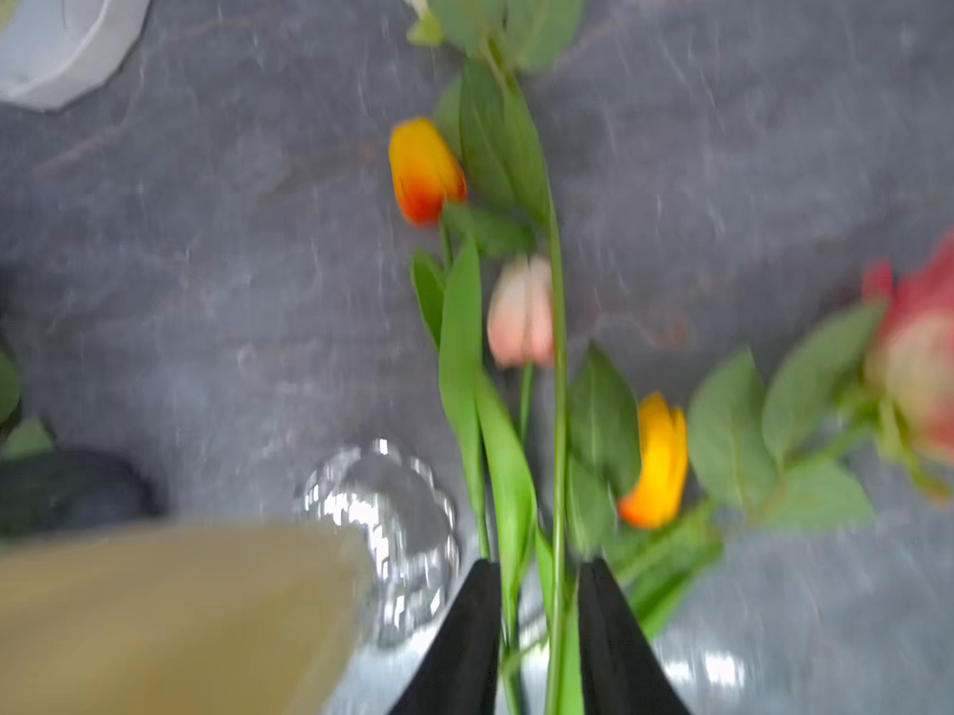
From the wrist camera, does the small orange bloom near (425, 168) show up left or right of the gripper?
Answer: left
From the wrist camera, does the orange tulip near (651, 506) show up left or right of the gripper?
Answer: right
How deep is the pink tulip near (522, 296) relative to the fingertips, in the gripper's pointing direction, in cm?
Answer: 9.6 cm
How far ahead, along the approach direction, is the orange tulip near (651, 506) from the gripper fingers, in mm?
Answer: 53 mm
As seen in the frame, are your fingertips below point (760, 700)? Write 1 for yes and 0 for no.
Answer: 0
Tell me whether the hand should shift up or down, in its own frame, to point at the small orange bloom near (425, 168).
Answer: up
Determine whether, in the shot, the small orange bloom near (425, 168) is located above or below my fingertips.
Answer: above
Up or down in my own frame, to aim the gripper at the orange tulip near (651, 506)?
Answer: down
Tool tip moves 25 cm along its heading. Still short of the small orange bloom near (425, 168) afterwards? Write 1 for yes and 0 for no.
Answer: 0
